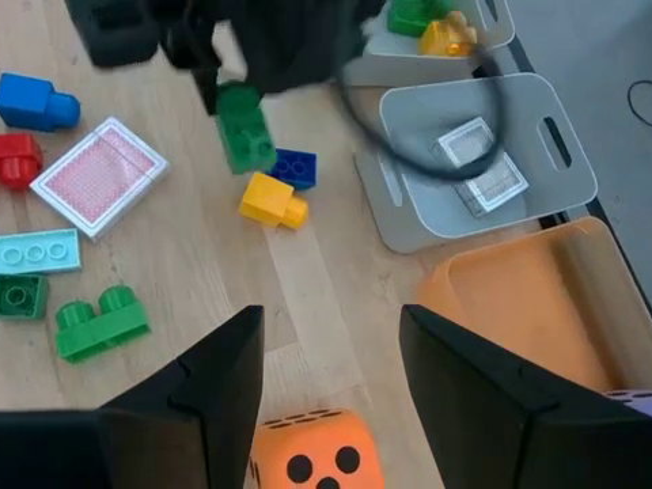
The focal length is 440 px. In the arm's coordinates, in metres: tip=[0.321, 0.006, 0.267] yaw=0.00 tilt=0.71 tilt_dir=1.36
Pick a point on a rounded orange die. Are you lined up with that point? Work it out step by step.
Rounded orange die: pixel (310, 455)
Going straight down, the gripper lands at: (242, 376)
Gap right in the image ≈ 0.039 m
Gap up in the image ≈ -0.052 m
Image right, in the arm's axes = (cos(yaw), sin(yaw)) = (cos(0.00), sin(0.00)) = (1.000, 0.000)
Image up, in the arm's axes = (-sin(yaw), cos(yaw)) = (0.000, 1.000)
Move = gap right * image right + gap up * image up = 0.039 * (1.000, 0.000) + (-0.052) * (0.000, 1.000) = (0.039, -0.052) m
Target = tip + move = (0.321, 0.006) + (0.039, -0.052) = (0.360, -0.046) m
Length of the move = sqrt(0.039^2 + (-0.052)^2) = 0.065 m
Lined up (within 0.02 m)? 0.065 >= 0.02, so no
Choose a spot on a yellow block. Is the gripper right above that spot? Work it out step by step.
Yellow block: pixel (270, 203)
Going straight down, the gripper lands at: (242, 376)
Gap right in the image ≈ 0.017 m
Gap up in the image ≈ 0.141 m
Image right, in the arm's axes = (cos(yaw), sin(yaw)) = (cos(0.00), sin(0.00)) = (1.000, 0.000)
Image up, in the arm's axes = (-sin(yaw), cos(yaw)) = (0.000, 1.000)
Move = gap right * image right + gap up * image up = 0.017 * (1.000, 0.000) + 0.141 * (0.000, 1.000) = (0.017, 0.141) m
Target = tip + move = (0.321, 0.006) + (0.017, 0.141) = (0.338, 0.147) m
Length of the move = sqrt(0.017^2 + 0.141^2) = 0.142 m
Lined up (within 0.02 m)? 0.142 >= 0.02, so no
